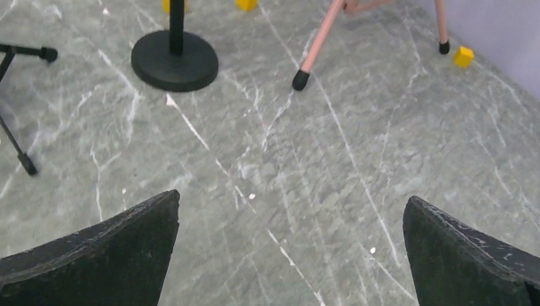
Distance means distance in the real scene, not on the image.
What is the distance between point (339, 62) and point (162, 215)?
52.5 centimetres

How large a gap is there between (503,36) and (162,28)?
2.093 feet

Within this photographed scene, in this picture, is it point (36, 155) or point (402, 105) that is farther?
point (402, 105)

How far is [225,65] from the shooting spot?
0.550 meters

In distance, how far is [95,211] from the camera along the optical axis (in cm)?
37.8

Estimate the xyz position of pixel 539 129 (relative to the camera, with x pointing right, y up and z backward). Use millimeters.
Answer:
(462, 40, -616)

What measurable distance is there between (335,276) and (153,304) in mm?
281

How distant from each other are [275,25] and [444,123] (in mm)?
315

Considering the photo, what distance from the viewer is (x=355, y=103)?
1.830ft

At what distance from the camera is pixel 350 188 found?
0.456 metres

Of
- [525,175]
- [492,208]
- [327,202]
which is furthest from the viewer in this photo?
[525,175]

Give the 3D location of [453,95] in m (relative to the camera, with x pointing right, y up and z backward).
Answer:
(0.310, 0.096, -0.623)

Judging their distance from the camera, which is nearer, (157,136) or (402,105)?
(157,136)

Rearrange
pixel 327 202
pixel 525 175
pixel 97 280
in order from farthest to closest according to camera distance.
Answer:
pixel 525 175
pixel 327 202
pixel 97 280

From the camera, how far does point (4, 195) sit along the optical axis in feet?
1.221

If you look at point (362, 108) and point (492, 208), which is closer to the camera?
point (492, 208)

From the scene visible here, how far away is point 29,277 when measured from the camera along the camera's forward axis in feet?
0.245

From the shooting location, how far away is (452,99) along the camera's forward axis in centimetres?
61.7

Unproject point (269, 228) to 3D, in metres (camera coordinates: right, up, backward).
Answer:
(0.000, -0.079, -0.401)

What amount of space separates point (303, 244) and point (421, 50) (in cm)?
48.2

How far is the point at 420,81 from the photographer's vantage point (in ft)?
2.063

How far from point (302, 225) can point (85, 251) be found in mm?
333

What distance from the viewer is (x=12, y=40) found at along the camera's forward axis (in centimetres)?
49.9
